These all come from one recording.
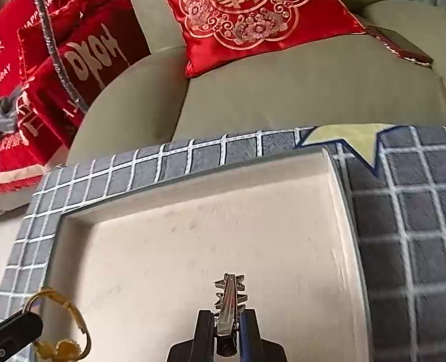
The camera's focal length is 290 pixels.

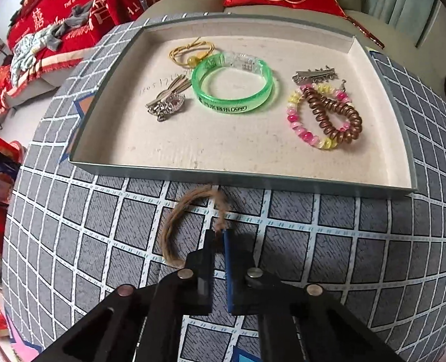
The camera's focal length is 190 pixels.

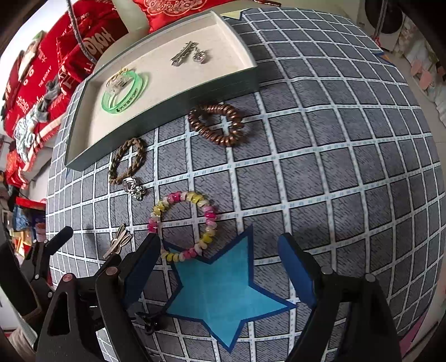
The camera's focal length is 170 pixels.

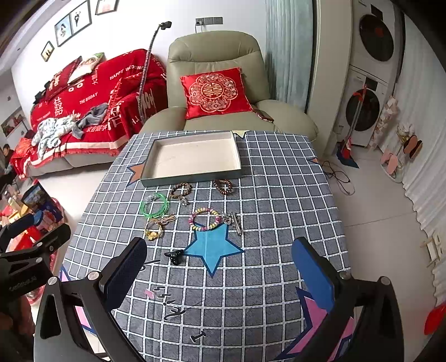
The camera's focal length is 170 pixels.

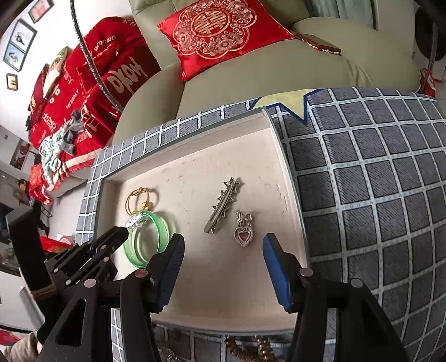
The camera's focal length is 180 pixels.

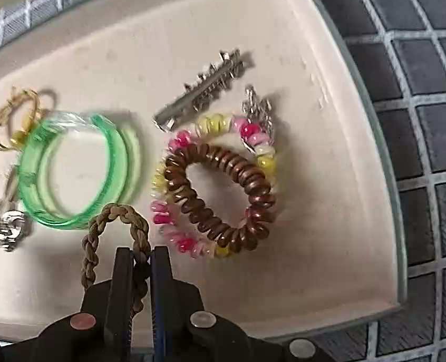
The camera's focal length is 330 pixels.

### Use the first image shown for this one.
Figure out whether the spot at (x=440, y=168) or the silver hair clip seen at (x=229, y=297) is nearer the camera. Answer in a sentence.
Of the silver hair clip seen at (x=229, y=297) and the spot at (x=440, y=168), the camera is closer to the silver hair clip seen at (x=229, y=297).

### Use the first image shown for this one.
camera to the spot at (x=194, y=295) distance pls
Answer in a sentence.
The depth of the spot at (x=194, y=295) is 220 mm.

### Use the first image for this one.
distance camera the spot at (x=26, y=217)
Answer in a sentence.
The distance from the camera to the spot at (x=26, y=217) is 396 mm.

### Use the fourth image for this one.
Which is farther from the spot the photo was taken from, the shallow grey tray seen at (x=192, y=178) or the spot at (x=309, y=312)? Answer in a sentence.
Seen from the camera, of the shallow grey tray seen at (x=192, y=178) and the spot at (x=309, y=312) the further one is the shallow grey tray seen at (x=192, y=178).

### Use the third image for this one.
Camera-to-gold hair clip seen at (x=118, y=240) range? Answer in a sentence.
Measured from the camera, the gold hair clip seen at (x=118, y=240) is 169 mm away.

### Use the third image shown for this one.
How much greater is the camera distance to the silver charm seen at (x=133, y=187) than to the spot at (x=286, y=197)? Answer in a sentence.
Relative to the spot at (x=286, y=197), the silver charm seen at (x=133, y=187) is further back by 39 mm.

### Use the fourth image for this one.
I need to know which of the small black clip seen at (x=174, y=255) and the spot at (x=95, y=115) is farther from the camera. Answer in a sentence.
Of the small black clip seen at (x=174, y=255) and the spot at (x=95, y=115), the more remote from the camera is the spot at (x=95, y=115).

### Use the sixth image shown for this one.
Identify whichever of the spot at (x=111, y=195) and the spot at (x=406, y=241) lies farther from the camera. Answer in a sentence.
Looking at the spot at (x=111, y=195) and the spot at (x=406, y=241), the one further back is the spot at (x=111, y=195).

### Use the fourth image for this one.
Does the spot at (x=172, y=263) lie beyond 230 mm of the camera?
Yes.

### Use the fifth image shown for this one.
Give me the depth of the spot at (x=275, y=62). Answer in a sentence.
The range from the camera to the spot at (x=275, y=62) is 383 mm.

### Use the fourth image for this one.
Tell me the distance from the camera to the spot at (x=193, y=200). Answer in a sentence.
The z-distance from the camera to the spot at (x=193, y=200) is 443 mm.

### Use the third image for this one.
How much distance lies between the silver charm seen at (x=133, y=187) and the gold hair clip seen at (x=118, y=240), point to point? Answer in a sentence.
The 3D distance between the silver charm seen at (x=133, y=187) and the gold hair clip seen at (x=118, y=240) comes to 66 mm.

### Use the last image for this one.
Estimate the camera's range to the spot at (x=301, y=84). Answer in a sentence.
The camera is separated from the spot at (x=301, y=84) by 170 mm.

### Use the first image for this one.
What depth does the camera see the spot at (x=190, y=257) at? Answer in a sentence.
From the lens, the spot at (x=190, y=257) is about 243 mm away.

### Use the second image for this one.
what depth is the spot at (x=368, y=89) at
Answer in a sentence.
The spot at (x=368, y=89) appears at a camera distance of 156 mm.

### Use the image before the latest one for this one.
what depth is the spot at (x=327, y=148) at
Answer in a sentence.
The spot at (x=327, y=148) sits 169 mm from the camera.

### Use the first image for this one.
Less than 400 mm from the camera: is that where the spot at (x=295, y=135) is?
Yes.

